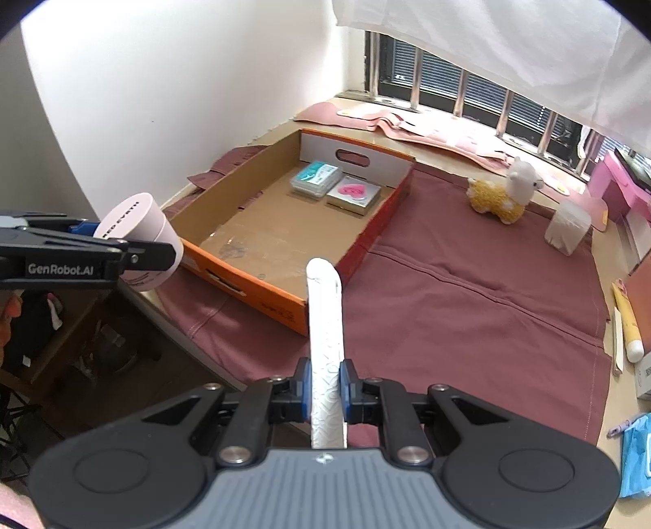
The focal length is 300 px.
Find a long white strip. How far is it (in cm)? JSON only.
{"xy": [324, 283], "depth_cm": 16.5}
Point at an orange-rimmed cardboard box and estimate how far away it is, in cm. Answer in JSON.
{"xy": [254, 250], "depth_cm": 41.4}
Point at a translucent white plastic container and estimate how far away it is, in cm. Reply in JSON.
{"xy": [570, 223], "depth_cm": 36.8}
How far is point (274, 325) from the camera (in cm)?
34.5
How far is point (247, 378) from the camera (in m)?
0.298
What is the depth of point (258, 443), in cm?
6.1
